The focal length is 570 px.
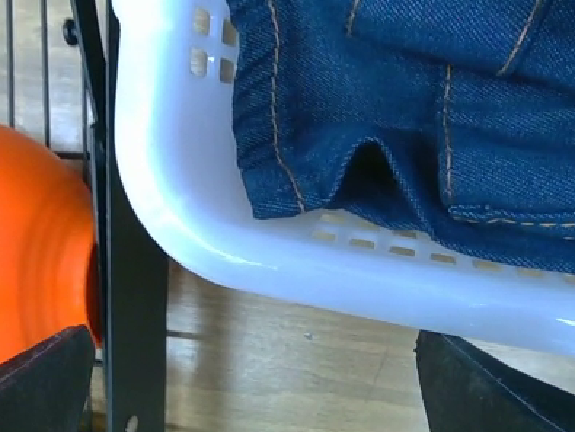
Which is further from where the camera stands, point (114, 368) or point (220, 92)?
point (114, 368)

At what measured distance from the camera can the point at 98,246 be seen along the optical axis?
18.6cm

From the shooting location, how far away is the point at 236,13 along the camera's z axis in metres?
0.160

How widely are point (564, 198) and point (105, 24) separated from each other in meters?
0.144

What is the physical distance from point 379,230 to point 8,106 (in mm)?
194

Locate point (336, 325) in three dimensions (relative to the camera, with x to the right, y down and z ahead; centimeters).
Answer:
(2.1, 4.7, 24.3)

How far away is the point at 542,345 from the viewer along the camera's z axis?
127 millimetres

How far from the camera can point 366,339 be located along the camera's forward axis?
241 millimetres

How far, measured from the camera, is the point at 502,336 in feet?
0.421

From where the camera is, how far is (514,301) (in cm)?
12.8

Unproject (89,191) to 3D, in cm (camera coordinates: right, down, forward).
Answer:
(-7.3, -0.9, 21.0)

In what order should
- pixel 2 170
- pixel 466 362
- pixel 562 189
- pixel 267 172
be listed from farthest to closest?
pixel 2 170, pixel 267 172, pixel 562 189, pixel 466 362

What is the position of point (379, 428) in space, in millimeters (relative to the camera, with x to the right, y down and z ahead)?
(40, 93, 243)

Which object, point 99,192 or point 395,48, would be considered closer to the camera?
point 395,48

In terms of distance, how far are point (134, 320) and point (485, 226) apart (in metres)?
0.125

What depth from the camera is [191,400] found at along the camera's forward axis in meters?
0.261

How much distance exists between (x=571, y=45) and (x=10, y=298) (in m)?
0.162

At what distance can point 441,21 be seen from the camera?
0.440ft

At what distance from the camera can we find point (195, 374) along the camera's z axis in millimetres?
259

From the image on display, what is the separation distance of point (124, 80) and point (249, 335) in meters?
0.142

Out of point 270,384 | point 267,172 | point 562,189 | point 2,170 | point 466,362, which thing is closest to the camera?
point 466,362

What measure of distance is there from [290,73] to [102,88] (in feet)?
0.204

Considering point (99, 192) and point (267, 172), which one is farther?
point (99, 192)
